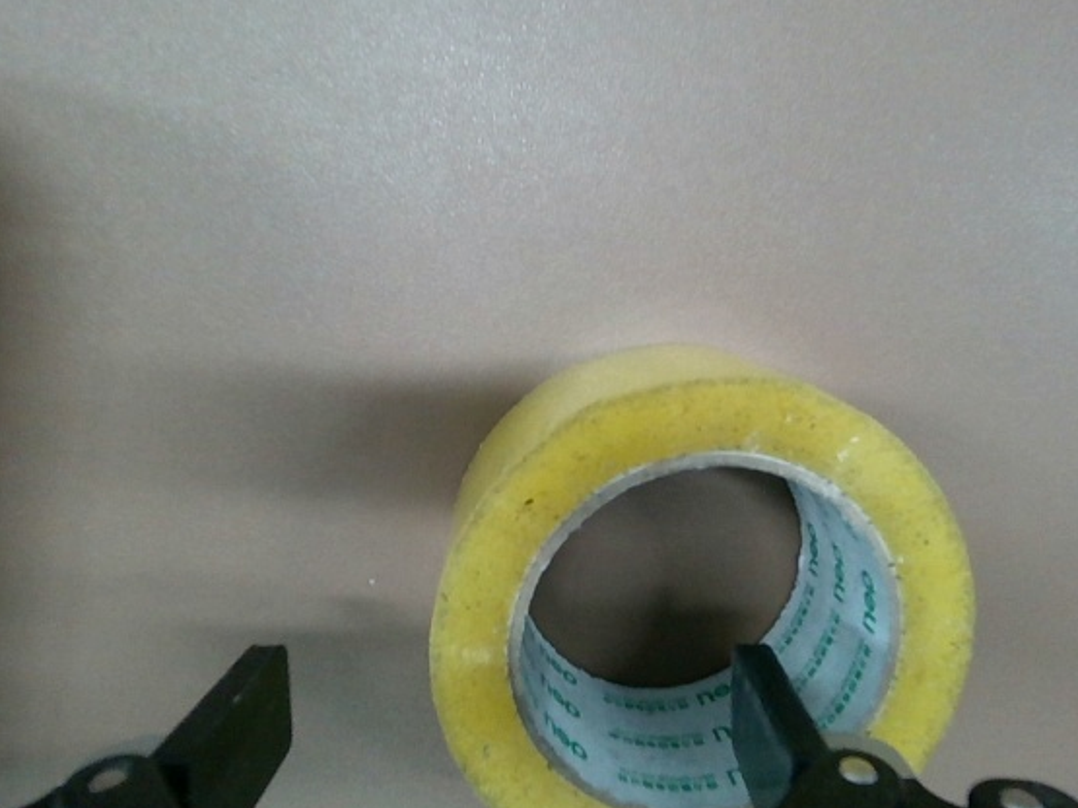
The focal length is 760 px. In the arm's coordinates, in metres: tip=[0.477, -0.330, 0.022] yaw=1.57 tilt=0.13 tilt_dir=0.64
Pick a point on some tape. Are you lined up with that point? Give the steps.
Tape: pixel (564, 748)
Spot straight below the gripper: (512, 662)
Gap right in the image ≈ 0.010 m
Gap up in the image ≈ -0.009 m
Image right, in the arm's axes = (cos(yaw), sin(yaw)) = (cos(1.57), sin(1.57)) = (0.001, 1.000)
Image up, in the arm's axes = (-sin(yaw), cos(yaw)) = (-1.000, 0.001)
Move = gap right × image right + gap up × image up = 0.010 × (0.001, 1.000) + (-0.009) × (-1.000, 0.001) = (0.009, 0.010) m
Target = tip + move = (0.477, -0.330) + (0.009, 0.010) = (0.486, -0.320) m
Distance to move = √(0.009² + 0.010²) = 0.013 m
Lined up (within 0.02 m)? 0.013 < 0.02, so yes
